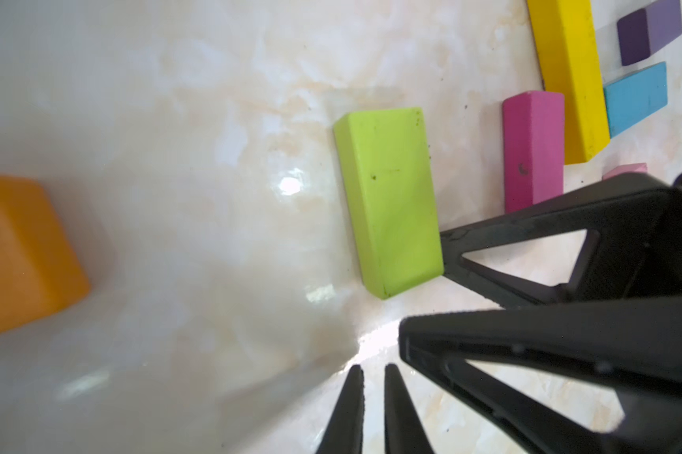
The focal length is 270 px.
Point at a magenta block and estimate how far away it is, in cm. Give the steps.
Location: (533, 111)
Opposite edges: (503, 152), (563, 150)
Size in the image = √((563 − 503)² + (152 − 150)²) = 60 px
Real size ≈ 3.0 cm
Depth = focal length × real size ÷ size in the image = 270 × 3.0 ÷ 60 = 13.5 cm
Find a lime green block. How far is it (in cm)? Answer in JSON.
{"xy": [383, 148], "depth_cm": 8.8}
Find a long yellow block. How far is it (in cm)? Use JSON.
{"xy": [562, 18], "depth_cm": 13.1}
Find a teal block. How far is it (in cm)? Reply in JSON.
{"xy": [638, 94], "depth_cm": 17.4}
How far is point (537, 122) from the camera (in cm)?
12.5
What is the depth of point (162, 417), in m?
0.078
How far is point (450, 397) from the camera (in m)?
0.134
